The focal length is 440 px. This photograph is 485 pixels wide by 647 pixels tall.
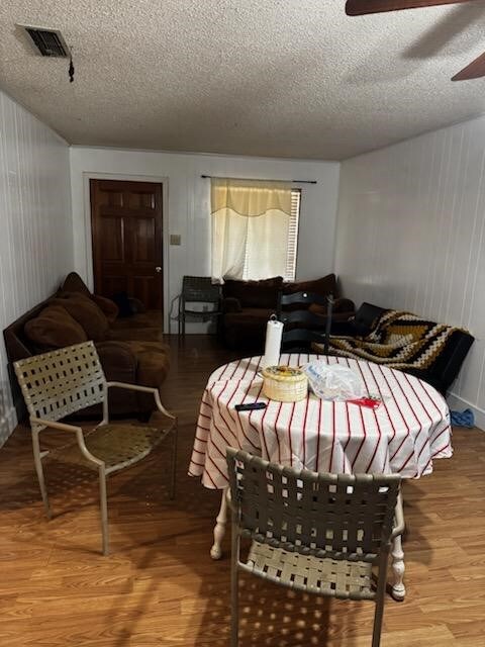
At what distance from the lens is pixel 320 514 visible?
45.8 inches

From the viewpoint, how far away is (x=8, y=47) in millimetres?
2301

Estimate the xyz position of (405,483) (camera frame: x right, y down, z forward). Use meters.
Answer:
(0.96, 0.94, 2.57)

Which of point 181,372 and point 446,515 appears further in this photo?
point 181,372

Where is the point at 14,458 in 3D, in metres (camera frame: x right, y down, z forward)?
(-1.41, 0.83, 2.70)

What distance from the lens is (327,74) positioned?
258 cm

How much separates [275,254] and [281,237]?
0.24 m

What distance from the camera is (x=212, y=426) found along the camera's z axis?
1.80 m

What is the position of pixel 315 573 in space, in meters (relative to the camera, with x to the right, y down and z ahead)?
(0.23, 0.79, 1.38)

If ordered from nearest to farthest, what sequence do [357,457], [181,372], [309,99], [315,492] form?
[315,492], [357,457], [309,99], [181,372]

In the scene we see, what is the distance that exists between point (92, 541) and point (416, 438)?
60.0 inches

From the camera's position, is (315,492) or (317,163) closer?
(315,492)

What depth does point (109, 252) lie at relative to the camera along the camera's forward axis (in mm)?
5570

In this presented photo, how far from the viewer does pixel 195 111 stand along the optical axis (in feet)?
11.3

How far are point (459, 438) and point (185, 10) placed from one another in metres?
3.13

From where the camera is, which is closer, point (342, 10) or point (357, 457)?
point (357, 457)

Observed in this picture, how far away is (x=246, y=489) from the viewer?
1228 millimetres

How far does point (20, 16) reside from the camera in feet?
6.50

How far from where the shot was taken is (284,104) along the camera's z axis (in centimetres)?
319

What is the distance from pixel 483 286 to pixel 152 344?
269 cm

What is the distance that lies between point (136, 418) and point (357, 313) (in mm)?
2753

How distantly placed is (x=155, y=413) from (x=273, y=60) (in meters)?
2.53

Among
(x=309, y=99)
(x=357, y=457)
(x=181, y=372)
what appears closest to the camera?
(x=357, y=457)
